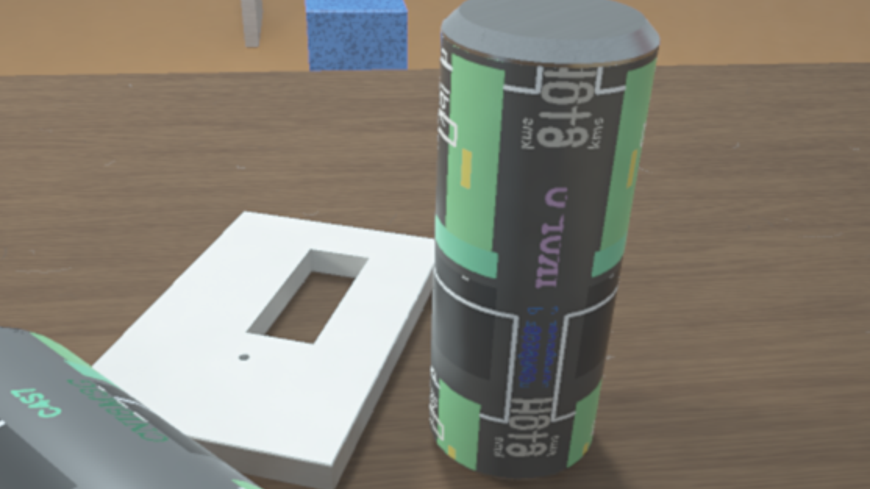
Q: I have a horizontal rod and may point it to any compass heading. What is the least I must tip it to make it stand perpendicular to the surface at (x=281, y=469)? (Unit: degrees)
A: 0
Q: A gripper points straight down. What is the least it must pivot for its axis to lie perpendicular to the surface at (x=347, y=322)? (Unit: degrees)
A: 0
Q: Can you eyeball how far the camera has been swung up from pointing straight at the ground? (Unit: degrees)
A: 61
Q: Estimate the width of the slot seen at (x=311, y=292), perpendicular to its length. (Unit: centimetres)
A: 2.6
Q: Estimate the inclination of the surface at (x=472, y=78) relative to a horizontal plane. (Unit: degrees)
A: 90
